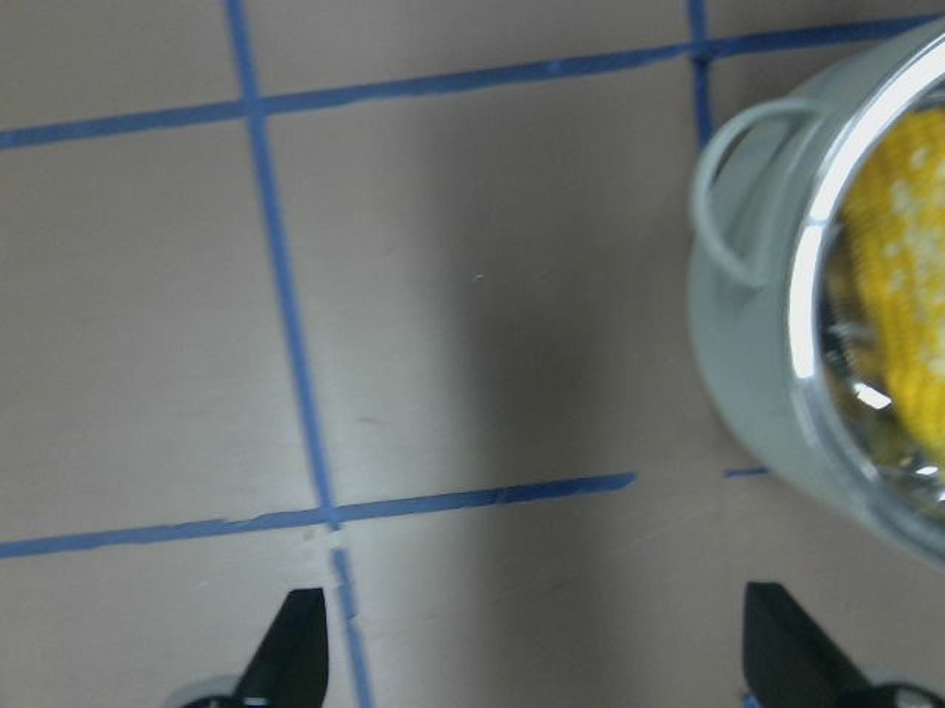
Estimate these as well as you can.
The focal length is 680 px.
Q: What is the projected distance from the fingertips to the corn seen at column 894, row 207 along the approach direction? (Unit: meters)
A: 0.149 meters
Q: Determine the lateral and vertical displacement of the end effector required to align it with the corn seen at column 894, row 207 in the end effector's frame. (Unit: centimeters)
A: 16.7 centimeters to the right, then 10.6 centimeters up
